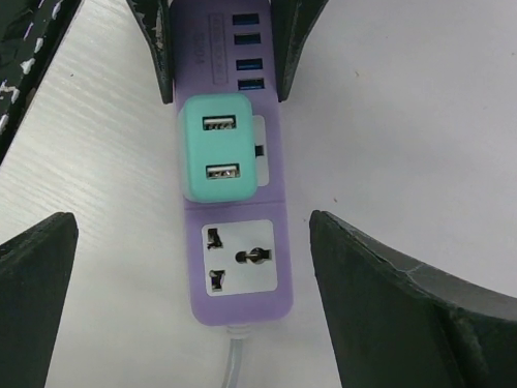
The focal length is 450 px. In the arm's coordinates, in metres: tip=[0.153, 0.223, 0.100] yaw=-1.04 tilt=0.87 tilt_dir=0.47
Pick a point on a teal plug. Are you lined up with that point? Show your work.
Teal plug: pixel (217, 142)
Going straight down, the gripper lands at: (182, 202)
Gap right in the image ≈ 0.011 m
Gap up in the image ≈ 0.026 m
Image right, in the arm's axes = (cos(yaw), sin(yaw)) = (cos(-1.04), sin(-1.04)) = (0.506, -0.862)
Image up, in the arm's axes = (-sin(yaw), cos(yaw)) = (0.862, 0.506)
Move = gap right × image right + gap up × image up = 0.011 × (0.506, -0.862) + 0.026 × (0.862, 0.506) = (0.028, 0.004) m
Target = tip + move = (0.153, 0.223) + (0.028, 0.004) = (0.181, 0.227) m
Distance to move = √(0.028² + 0.004²) = 0.028 m
Lined up (within 0.02 m)? 0.028 ≥ 0.02, so no
